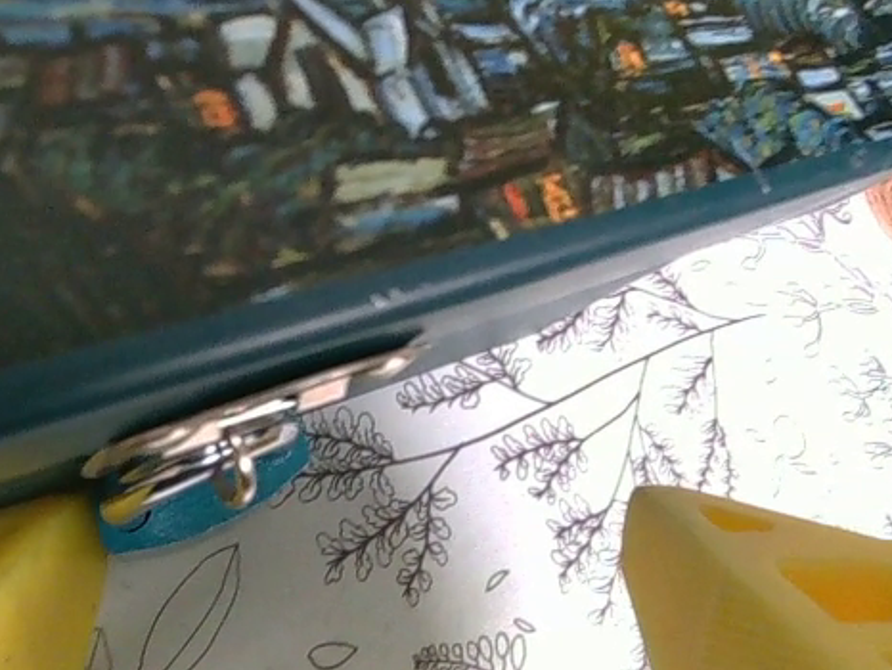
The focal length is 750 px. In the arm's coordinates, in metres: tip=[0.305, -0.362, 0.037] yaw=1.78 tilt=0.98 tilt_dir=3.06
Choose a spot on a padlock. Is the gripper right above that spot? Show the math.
Padlock: at (194, 517)
Going straight down, the gripper lands at: (314, 539)
Error right in the picture ≈ -0.021 m
Error up in the picture ≈ 0.000 m
Picture right, in the arm's axes = (cos(yaw), sin(yaw)) = (cos(1.78), sin(1.78)) = (-0.208, 0.978)
Picture up, in the arm's axes = (-sin(yaw), cos(yaw)) = (-0.978, -0.208)
Move = error right * picture right + error up * picture up = -0.021 * (-0.208, 0.978) + 0.000 * (-0.978, -0.208) = (0.004, -0.021) m
New position = tip + move = (0.305, -0.362) + (0.004, -0.021) = (0.309, -0.383) m
Distance to move = sqrt(0.004^2 + (-0.021)^2) = 0.021 m
Lined up (within 0.02 m)? 0.021 >= 0.02, so no
